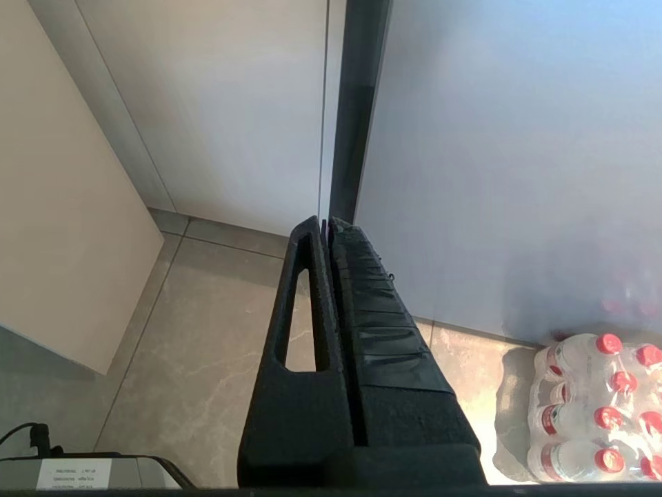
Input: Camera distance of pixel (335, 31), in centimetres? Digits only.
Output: 46.8
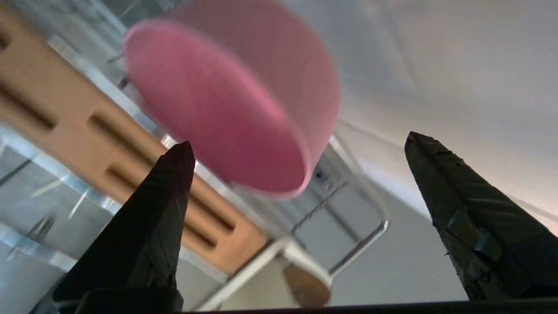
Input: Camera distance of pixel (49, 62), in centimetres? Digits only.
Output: 14.2
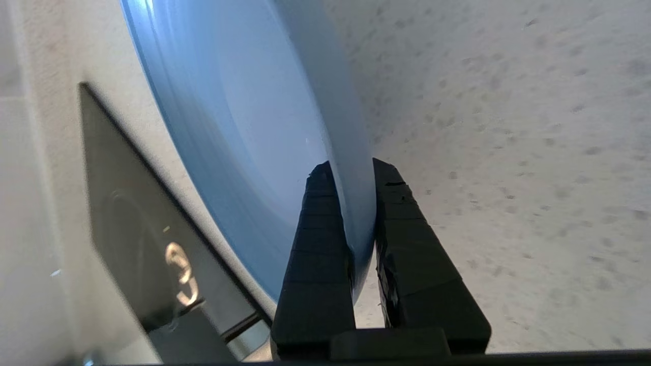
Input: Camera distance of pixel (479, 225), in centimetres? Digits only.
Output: 13.3
